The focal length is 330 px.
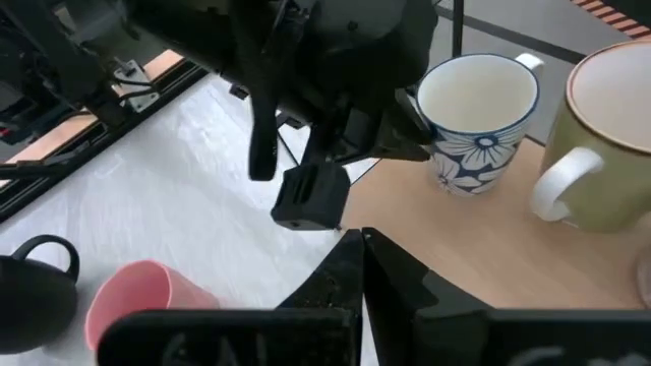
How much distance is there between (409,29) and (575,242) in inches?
9.18

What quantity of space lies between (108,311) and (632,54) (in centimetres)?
46.8

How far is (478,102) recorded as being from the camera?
0.255m

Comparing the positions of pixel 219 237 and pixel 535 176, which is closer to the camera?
pixel 535 176

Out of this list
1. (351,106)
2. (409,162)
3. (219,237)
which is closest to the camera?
(351,106)

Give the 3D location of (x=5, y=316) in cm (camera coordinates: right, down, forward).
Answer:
(-33.9, 13.9, 34.4)

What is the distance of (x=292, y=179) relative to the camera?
19.1 cm

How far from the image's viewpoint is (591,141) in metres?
0.192

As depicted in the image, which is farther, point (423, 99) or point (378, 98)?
point (423, 99)

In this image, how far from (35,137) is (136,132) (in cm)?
238.5

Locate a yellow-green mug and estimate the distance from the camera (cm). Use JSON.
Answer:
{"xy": [610, 132], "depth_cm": 18.5}

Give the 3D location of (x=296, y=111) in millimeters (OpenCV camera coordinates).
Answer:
(-18, -44, 195)

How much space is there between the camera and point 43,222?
542 millimetres

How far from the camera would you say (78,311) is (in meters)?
0.426

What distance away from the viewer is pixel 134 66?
0.676 m

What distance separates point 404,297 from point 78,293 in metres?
0.534

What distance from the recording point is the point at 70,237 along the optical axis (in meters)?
0.503

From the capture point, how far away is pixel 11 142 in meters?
2.206
